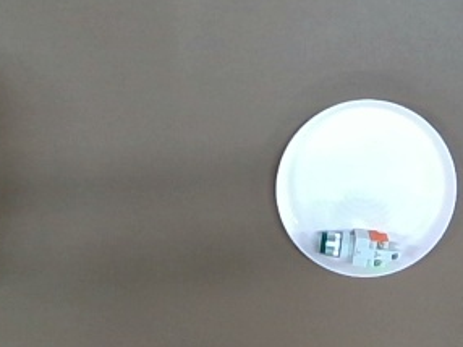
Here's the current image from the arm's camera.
width of the white plate? Around 18.4 centimeters, I'd say.
Distance of the white plate from the lens? Roughly 65.6 centimeters from the viewpoint.
